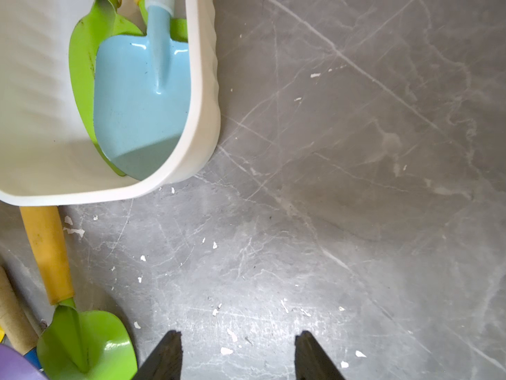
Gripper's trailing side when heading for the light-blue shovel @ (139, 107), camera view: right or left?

right

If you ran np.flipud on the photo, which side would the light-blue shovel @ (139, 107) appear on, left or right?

left

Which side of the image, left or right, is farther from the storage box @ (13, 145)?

right

